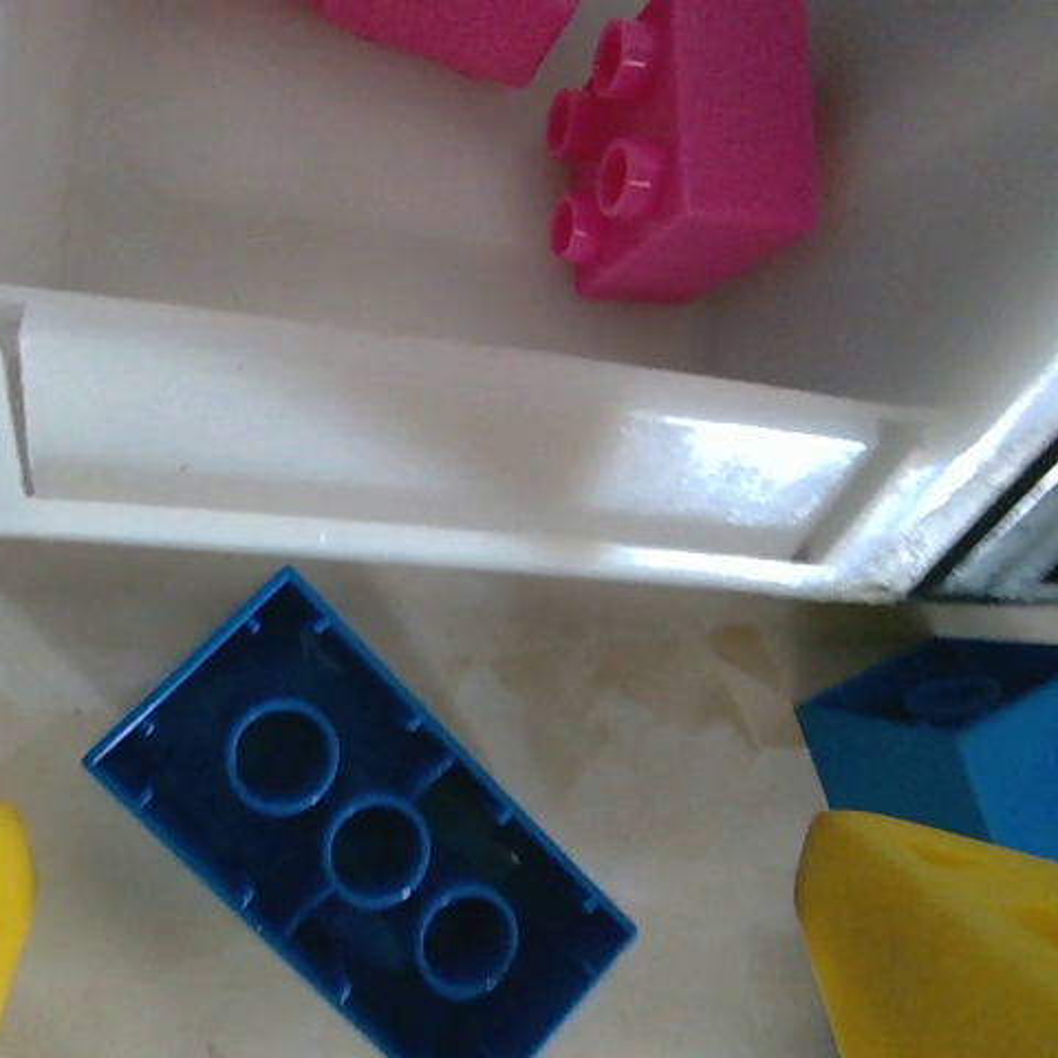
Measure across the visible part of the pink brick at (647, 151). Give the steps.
Actual span: about 3.7 cm
Edge pixels: (557, 155), (814, 145)
Apparent span = sqrt((814 - 557)^2 + (155 - 145)^2) = 257 px
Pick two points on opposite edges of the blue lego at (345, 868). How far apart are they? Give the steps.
Actual span: about 3.1 cm
Edge pixels: (271, 943), (463, 751)
Apparent span = sqrt((463 - 271)^2 + (943 - 751)^2) = 272 px
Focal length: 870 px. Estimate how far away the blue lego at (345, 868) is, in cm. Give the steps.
Distance from the camera = focal length * actual span / apparent span = 870 * 3.1 / 272 = 9.9 cm
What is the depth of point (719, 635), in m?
0.139
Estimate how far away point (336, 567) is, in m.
0.125
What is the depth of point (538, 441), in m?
0.089
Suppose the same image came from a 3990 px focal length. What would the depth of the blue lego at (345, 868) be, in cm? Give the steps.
Distance from the camera = focal length * actual span / apparent span = 3990 * 3.1 / 272 = 45.5 cm
